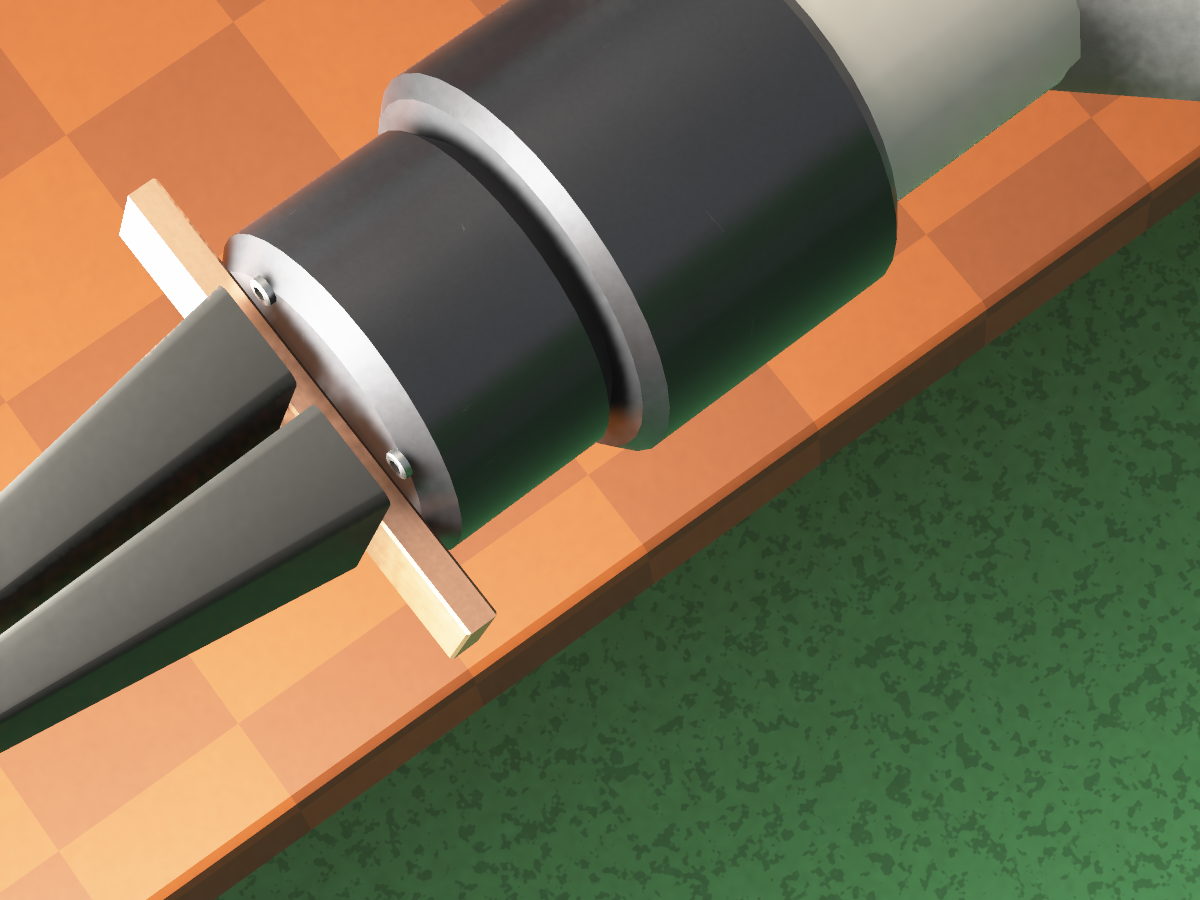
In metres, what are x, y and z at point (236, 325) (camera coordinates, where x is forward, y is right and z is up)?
(0.557, -0.055, 0.019)

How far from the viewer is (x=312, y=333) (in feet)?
1.829

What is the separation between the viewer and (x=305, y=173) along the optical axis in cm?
96.8

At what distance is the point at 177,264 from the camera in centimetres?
57.2

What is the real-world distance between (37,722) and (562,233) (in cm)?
10.9

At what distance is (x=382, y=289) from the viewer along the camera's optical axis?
0.554 m

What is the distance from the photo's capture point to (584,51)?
0.569 meters

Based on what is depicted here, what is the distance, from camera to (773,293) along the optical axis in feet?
1.894

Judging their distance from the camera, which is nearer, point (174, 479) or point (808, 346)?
point (174, 479)

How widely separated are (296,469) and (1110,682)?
3.504 feet

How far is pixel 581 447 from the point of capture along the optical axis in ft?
1.908

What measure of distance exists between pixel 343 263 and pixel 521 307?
0.091ft

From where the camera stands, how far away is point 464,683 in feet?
3.015

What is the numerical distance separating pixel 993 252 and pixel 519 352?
1.328 ft

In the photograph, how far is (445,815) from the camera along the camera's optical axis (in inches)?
62.38

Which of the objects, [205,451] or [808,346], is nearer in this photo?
[205,451]

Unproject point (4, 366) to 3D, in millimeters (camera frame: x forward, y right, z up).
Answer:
(955, -155, 22)

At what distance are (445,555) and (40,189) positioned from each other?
0.432 m

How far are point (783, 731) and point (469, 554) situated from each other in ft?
2.212

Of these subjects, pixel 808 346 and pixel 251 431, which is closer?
pixel 251 431

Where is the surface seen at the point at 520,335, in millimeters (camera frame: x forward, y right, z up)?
(560, -12, 17)
